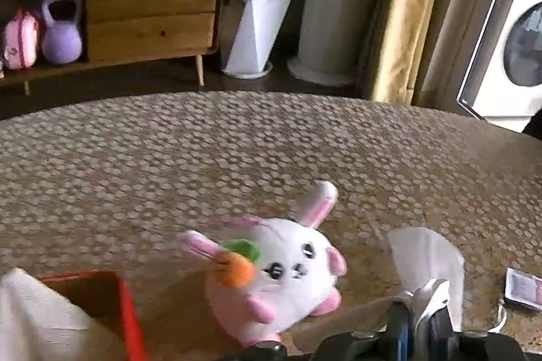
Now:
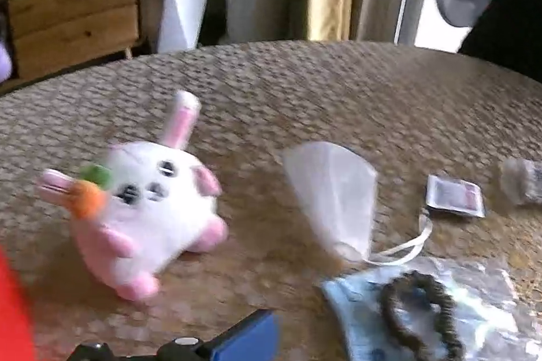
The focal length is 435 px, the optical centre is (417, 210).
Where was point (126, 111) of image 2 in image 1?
[230, 152]
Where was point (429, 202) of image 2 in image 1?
[506, 294]
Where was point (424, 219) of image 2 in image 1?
[501, 309]
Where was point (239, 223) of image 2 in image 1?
[346, 292]
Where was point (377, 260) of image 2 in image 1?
hidden
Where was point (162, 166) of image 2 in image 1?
[304, 248]
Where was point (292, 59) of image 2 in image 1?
[384, 125]
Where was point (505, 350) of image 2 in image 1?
out of view
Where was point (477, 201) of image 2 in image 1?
out of view
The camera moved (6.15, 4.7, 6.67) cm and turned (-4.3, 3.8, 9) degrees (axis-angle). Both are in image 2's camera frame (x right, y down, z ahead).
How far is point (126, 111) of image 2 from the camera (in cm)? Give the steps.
In image 1: (230, 152)
Lens distortion: too large to triangulate
Depth by eye ≈ 41.0 cm
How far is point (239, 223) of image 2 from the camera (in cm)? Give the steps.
In image 1: (346, 292)
Lens distortion: too large to triangulate
Depth by eye ≈ 32.7 cm
